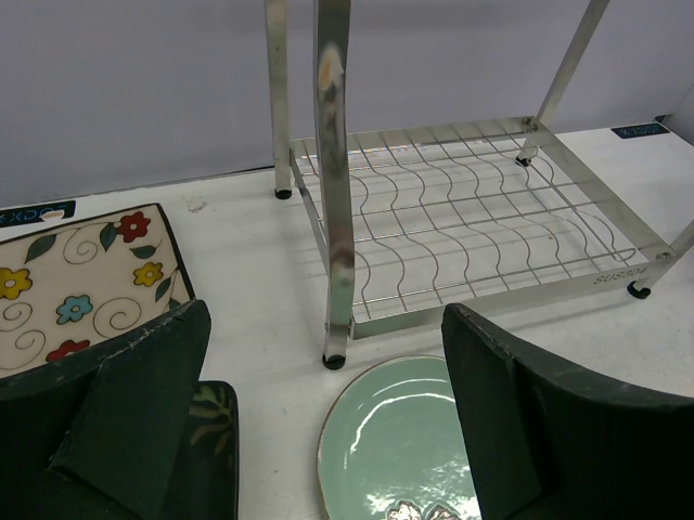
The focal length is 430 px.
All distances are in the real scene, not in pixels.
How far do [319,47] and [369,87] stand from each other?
0.383 metres

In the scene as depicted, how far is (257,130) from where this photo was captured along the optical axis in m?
0.605

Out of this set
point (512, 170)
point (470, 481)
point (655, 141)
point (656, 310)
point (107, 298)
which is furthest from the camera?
point (655, 141)

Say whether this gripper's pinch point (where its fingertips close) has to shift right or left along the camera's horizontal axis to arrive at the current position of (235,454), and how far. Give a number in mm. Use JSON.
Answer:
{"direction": "left", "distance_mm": 79}

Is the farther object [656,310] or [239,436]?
[656,310]

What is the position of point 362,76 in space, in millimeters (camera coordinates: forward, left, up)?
(590, -33, 261)

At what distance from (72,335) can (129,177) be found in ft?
0.853

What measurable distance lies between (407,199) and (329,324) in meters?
0.286

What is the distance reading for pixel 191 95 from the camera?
0.536m

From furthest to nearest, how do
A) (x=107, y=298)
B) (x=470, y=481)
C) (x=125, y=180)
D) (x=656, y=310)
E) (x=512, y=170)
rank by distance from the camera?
(x=512, y=170)
(x=125, y=180)
(x=656, y=310)
(x=107, y=298)
(x=470, y=481)

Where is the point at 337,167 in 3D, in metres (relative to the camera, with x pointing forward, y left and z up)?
(0.293, 0.001, 0.067)

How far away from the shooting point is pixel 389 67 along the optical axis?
1.943ft

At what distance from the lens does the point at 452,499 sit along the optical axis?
349 millimetres

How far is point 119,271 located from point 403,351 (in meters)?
0.326

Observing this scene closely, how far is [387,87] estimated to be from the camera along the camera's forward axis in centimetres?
61.3

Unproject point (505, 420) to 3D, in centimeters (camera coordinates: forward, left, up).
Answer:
(9.2, -3.6, -3.4)

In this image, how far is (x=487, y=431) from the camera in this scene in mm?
104

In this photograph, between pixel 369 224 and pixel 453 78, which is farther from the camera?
pixel 453 78

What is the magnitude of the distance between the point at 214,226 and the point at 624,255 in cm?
53.0

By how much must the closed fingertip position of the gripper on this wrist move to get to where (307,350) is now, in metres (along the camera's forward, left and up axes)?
(0.286, 0.027, -0.072)

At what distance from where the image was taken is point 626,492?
0.189 ft

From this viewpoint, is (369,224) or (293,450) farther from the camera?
(369,224)

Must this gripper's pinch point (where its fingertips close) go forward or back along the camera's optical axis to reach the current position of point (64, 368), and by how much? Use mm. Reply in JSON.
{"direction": "back", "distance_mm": 62}

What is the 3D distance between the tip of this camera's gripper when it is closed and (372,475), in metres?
0.265

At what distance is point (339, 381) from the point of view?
41.4 cm

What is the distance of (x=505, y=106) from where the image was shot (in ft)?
2.285

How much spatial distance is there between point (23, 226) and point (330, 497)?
1.600 feet
